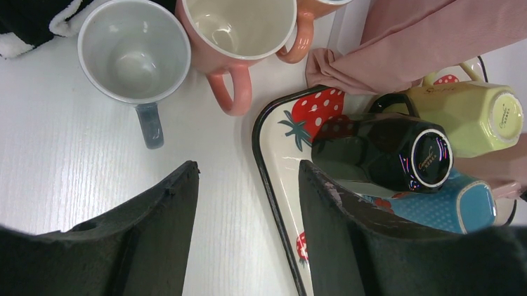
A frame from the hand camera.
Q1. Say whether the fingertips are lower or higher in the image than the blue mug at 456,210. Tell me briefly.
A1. In the image, the fingertips appear higher than the blue mug at 456,210.

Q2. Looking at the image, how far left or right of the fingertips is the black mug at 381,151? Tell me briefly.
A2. I'd say 108mm to the right.

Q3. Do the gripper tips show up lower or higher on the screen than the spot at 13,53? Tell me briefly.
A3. In the camera image, the gripper tips appear lower than the spot at 13,53.

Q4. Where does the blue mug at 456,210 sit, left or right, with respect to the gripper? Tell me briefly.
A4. Looks like right.

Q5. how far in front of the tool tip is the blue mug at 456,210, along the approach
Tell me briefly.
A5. The blue mug at 456,210: 29mm.

